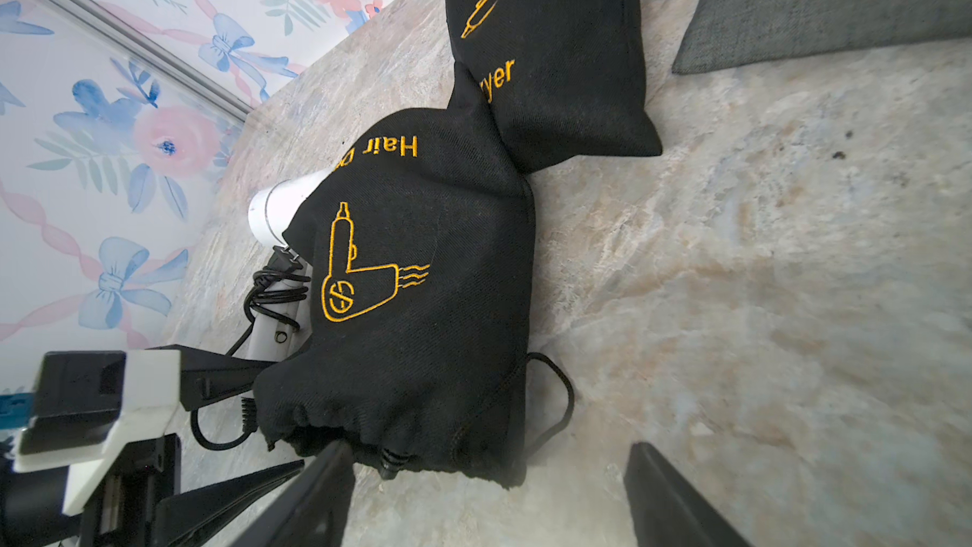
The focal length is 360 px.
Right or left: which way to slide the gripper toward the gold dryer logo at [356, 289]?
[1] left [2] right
[1] left
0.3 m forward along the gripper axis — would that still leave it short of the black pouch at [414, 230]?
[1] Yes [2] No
[2] No
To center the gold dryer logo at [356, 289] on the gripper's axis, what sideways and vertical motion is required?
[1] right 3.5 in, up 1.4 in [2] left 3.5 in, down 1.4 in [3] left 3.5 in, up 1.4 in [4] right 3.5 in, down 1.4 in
[2] left 3.5 in, down 1.4 in
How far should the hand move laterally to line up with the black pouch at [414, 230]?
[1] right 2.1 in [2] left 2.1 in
[2] left 2.1 in
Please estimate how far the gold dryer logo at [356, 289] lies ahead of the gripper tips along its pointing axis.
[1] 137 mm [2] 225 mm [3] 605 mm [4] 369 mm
[1] 137 mm
